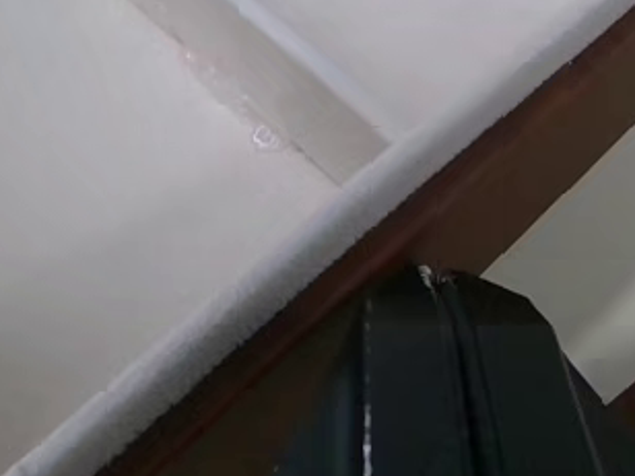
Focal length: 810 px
**Let me know the depth of the surface at x=368, y=188. Roughly is fine.**
8 centimetres.

**Measure the surface at x=557, y=38 to the surface at x=368, y=188, straight line. Roughly is fine.**
3 centimetres.

**What's the depth to the surface at x=320, y=126? Roughly is fine.**
13 centimetres.

